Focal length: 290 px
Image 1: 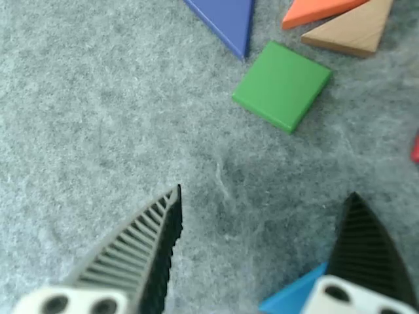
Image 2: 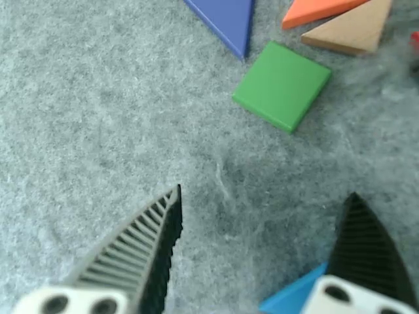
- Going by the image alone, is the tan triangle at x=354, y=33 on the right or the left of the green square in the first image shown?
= right
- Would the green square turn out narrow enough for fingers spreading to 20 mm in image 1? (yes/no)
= no
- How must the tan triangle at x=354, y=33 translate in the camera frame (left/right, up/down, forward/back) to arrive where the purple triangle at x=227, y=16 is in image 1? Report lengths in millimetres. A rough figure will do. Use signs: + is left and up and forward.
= 59, 16, 17
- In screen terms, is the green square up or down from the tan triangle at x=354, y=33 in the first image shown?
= down
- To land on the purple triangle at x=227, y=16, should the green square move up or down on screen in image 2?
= up
